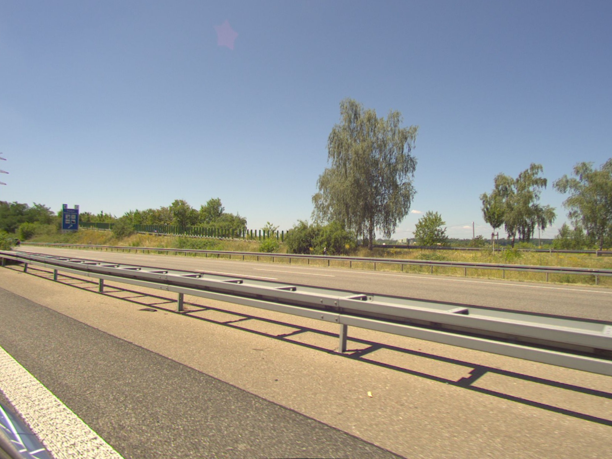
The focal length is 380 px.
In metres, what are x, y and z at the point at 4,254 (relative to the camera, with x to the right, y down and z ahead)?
(-12.95, 1.03, 16.51)

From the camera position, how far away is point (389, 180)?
33474 millimetres

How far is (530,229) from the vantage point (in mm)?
39308

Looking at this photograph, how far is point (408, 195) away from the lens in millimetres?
33031

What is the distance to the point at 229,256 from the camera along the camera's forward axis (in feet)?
131

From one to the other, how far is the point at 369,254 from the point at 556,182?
25361 mm

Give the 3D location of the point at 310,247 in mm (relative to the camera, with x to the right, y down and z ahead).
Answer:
(479, 1614, 35953)

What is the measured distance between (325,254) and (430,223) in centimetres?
1424

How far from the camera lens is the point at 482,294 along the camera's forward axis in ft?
41.1

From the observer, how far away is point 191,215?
66788mm

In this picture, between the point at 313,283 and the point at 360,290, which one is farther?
the point at 313,283

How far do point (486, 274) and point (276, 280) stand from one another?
14.3 metres

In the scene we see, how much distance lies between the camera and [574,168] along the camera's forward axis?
136 ft

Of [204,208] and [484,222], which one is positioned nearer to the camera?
[484,222]

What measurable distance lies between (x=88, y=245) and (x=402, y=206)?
57855 mm

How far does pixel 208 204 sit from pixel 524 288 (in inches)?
2218

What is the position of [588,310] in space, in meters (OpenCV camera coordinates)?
(6.93, 1.93, 9.29)

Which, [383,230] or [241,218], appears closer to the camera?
[383,230]

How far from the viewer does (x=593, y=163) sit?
41191 mm

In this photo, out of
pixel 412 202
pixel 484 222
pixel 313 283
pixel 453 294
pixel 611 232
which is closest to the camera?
pixel 453 294

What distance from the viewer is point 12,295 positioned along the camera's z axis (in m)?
9.21

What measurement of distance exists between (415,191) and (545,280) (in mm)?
14924

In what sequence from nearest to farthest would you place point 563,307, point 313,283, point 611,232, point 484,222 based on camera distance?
point 563,307
point 313,283
point 484,222
point 611,232
